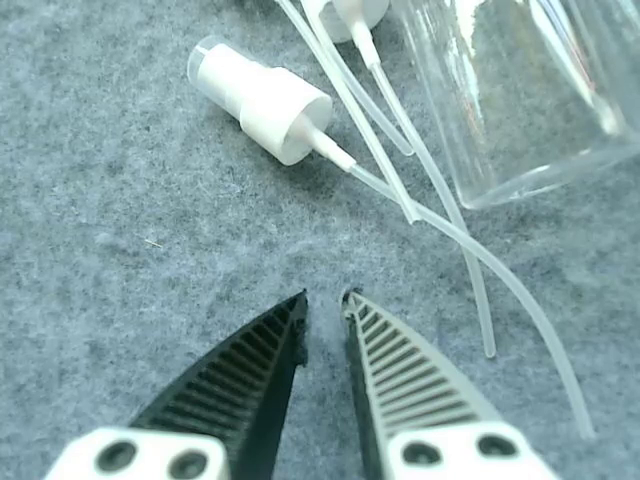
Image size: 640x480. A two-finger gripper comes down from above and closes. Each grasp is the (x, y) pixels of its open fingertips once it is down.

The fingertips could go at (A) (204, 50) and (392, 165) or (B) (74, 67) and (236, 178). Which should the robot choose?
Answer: A

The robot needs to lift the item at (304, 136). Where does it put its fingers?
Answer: [[201, 55], [389, 168]]

